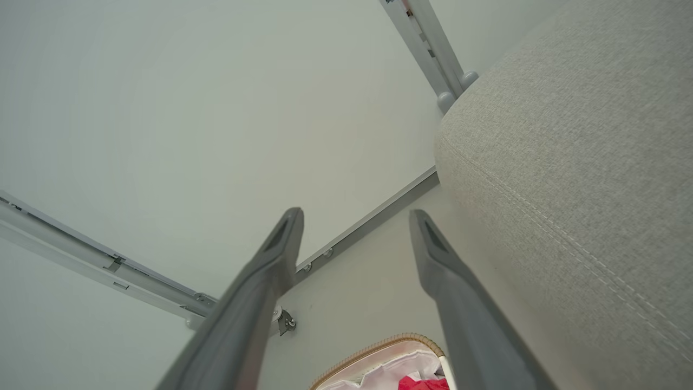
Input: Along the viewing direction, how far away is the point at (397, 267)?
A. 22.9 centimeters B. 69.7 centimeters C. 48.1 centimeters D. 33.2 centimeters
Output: B
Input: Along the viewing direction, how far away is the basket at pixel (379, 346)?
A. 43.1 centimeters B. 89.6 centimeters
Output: A
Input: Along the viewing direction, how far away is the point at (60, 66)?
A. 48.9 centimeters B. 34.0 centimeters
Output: A
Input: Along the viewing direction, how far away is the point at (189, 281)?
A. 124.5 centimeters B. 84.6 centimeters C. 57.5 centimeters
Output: B
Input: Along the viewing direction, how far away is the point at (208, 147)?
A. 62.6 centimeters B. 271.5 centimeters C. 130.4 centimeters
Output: A
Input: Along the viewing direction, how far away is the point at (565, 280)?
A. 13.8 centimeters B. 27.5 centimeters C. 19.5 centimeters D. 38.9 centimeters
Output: C
